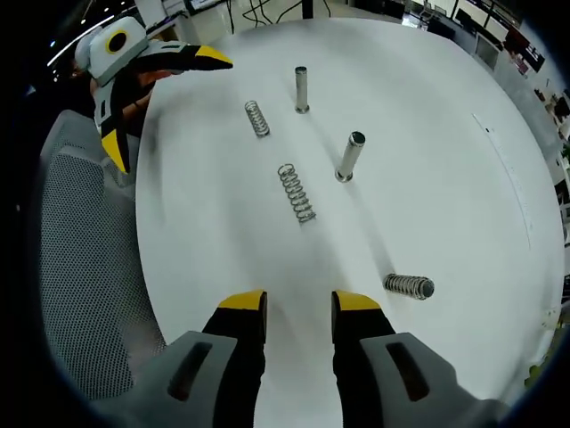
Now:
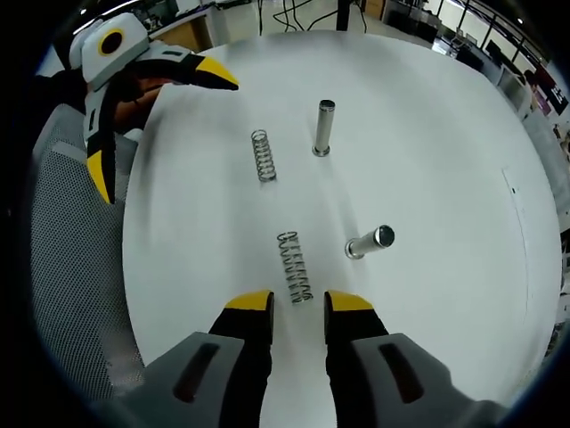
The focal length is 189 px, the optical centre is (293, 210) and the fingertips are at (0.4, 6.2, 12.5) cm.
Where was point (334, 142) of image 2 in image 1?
[312, 102]
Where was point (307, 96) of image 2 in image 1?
[285, 72]
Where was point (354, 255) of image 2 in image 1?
[344, 178]
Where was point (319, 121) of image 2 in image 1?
[296, 85]
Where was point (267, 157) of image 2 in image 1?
[260, 118]
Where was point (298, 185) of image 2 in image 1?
[288, 136]
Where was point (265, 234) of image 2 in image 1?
[266, 182]
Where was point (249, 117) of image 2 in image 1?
[239, 95]
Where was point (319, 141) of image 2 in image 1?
[299, 99]
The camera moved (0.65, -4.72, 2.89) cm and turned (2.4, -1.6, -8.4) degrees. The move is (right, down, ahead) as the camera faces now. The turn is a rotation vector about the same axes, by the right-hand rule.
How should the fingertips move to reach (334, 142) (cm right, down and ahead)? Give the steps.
Match in image 1: (312, 102)
Lens distortion: too large to triangulate
Estimated depth ~ 17.3 cm
Right of the camera ~ 4.0 cm
Down from the camera ~ -6.6 cm
From the fingertips = (right, down, depth) - fingertips = (4.0, -6.6, 17.3) - (0.4, 6.2, 12.5) = (3.6, -12.8, 4.8) cm
Between the fingers? no
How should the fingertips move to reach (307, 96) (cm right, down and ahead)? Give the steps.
Match in image 1: (285, 72)
Lens distortion: too large to triangulate
Estimated depth ~ 19.8 cm
Right of the camera ~ 1.8 cm
Down from the camera ~ -13.6 cm
From the fingertips = (right, down, depth) - fingertips = (1.8, -13.6, 19.8) - (0.4, 6.2, 12.5) = (1.4, -19.8, 7.3) cm
Between the fingers? no
